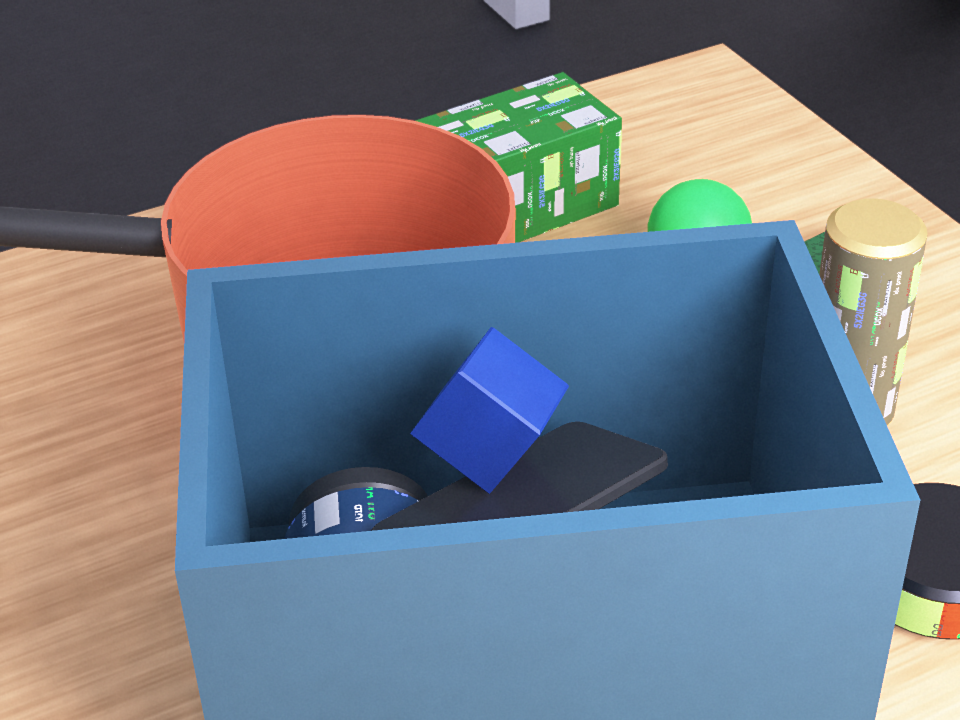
Which is farther away in this picture, the cube at (x=490, y=410) or the spot at (x=143, y=189)? Answer in a sentence.
The more distant is the spot at (x=143, y=189).
For this image, determine the depth of the spot at (x=186, y=215). Tell me briefly.
About 98 cm.
How far away from the viewer does the spot at (x=713, y=213) sit? Tell me briefly.
Looks like 102 cm.
Find the depth of the can at (x=875, y=286). Tell me briefly.
Roughly 88 cm from the viewpoint.
Would you say the spot at (x=647, y=315) is behind the spot at (x=635, y=665), depth-wise, from the camera's view? Return a boolean.
True
Along the viewing direction, how far away is the spot at (x=563, y=313)? Tell me briefly.
About 83 cm.
